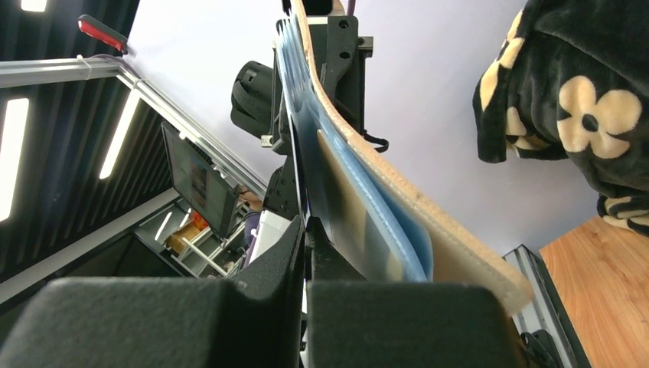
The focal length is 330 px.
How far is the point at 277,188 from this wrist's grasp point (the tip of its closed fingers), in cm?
20.1

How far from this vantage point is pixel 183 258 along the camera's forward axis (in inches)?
167.06

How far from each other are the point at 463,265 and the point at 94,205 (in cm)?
429.8

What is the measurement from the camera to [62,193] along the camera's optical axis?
3.004m

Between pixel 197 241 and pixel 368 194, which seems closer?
pixel 368 194

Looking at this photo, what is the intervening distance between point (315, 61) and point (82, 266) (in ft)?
14.914

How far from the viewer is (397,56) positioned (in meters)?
0.574

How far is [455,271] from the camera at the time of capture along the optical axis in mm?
81

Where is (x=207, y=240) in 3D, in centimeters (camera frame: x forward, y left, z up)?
(441.0, 152.5, -78.1)

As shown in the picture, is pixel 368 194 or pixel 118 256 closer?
pixel 368 194

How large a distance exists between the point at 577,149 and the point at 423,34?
0.946 feet

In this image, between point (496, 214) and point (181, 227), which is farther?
point (181, 227)

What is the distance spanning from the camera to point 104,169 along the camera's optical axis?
126.76 inches

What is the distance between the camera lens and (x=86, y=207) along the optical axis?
347.9cm

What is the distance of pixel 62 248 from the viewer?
356.1cm

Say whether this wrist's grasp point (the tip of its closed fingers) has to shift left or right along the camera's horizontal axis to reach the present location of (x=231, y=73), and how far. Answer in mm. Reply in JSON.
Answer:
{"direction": "left", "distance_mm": 182}

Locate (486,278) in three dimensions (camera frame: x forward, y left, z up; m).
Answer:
(0.075, -0.038, -0.022)

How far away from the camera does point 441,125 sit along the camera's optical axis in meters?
0.594

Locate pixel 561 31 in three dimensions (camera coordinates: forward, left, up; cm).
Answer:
(37.9, -27.9, 17.4)

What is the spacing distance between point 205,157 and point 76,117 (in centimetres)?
260.3

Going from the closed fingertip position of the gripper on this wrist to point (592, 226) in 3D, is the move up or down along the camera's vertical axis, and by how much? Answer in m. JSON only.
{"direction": "down", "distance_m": 0.052}

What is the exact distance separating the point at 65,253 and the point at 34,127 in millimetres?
1827

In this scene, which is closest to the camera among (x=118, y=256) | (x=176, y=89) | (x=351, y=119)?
(x=351, y=119)

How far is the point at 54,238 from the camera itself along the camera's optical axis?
335.3cm

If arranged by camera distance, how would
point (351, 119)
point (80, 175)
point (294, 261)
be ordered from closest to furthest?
1. point (294, 261)
2. point (351, 119)
3. point (80, 175)

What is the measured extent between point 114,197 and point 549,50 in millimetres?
4385

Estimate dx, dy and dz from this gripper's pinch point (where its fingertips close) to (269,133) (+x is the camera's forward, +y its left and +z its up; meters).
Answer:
(0.196, 0.049, 0.071)
